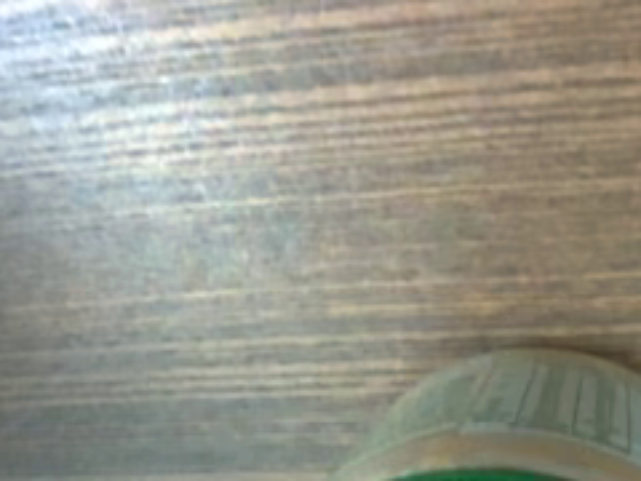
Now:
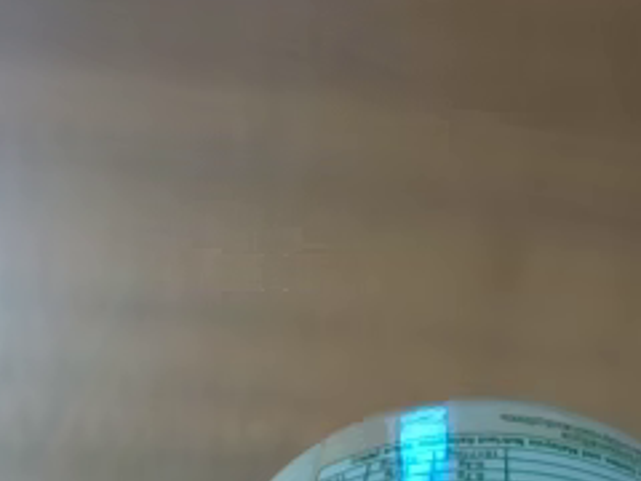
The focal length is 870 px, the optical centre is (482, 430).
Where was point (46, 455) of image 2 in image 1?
[368, 27]
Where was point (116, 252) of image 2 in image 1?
out of view
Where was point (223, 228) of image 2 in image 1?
out of view
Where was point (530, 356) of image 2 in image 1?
out of view
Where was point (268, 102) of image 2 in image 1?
out of view
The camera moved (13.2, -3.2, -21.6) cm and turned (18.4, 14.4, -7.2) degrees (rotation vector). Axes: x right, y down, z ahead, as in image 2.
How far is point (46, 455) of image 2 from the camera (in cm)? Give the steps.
In image 1: (368, 27)
Lens distortion: small
Corrected for the turn = (368, 27) rotated by (-18.4, -14.4, 7.2) degrees = (188, 295)
Parallax in y = 295 - 455 = -160 px
Pixels from centre = 295 - 430 = -135 px
Depth = (focal length * move down - pixels from centre * move ahead) / parallax = (870 * (-3.2) - (-135) * (-21.6)) / (-160) = (-2784 - 2916) / (-160) = -5700 / (-160) = 35.6 cm
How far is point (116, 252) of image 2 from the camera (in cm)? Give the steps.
In image 1: out of view, so can't triangulate
Depth ~ 35.9 cm
